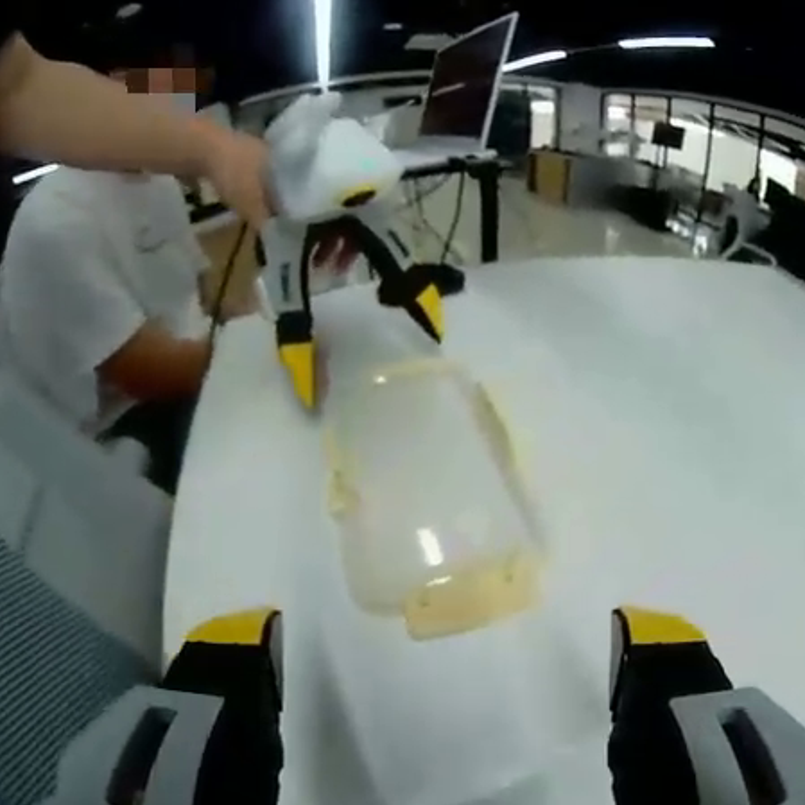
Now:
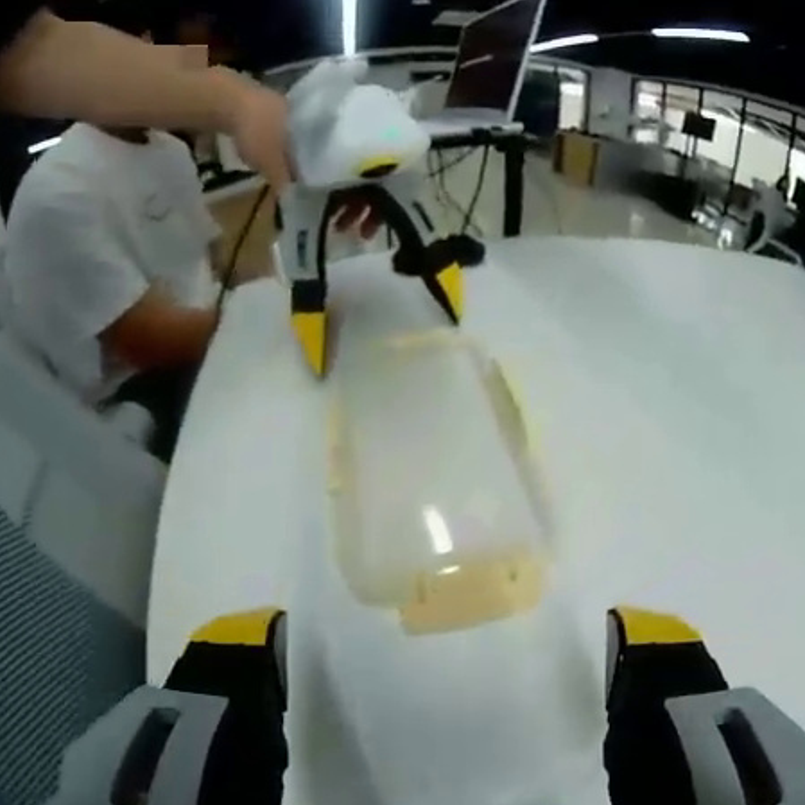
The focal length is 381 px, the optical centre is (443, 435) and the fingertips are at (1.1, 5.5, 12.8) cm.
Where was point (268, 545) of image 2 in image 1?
[272, 566]
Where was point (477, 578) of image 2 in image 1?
[473, 583]
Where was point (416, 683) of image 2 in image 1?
[422, 684]
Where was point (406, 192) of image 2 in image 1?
[379, 223]
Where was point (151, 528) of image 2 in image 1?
[159, 561]
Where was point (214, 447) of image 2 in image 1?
[215, 478]
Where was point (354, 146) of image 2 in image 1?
[333, 176]
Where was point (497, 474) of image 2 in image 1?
[485, 489]
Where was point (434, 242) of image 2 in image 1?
[411, 267]
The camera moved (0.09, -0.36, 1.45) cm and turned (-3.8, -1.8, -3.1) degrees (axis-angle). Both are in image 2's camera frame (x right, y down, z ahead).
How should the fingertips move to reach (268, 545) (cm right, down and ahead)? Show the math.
In image 1: (272, 566)
Lens distortion: too large to triangulate
Estimated depth ≈ 18.3 cm
Right of the camera ≈ -9.4 cm
Down from the camera ≈ 5.9 cm
Offset = (right, down, depth) - fingertips = (-9.4, 5.9, 18.3) - (1.1, 5.5, 12.8) = (-10.5, 0.4, 5.5) cm
Between the fingers? no
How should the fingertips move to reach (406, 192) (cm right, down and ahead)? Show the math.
In image 1: (379, 223)
Lens distortion: too large to triangulate
Estimated depth ≈ 22.4 cm
Right of the camera ≈ -2.6 cm
Down from the camera ≈ -16.9 cm
Offset = (right, down, depth) - fingertips = (-2.6, -16.9, 22.4) - (1.1, 5.5, 12.8) = (-3.7, -22.4, 9.6) cm
Between the fingers? no
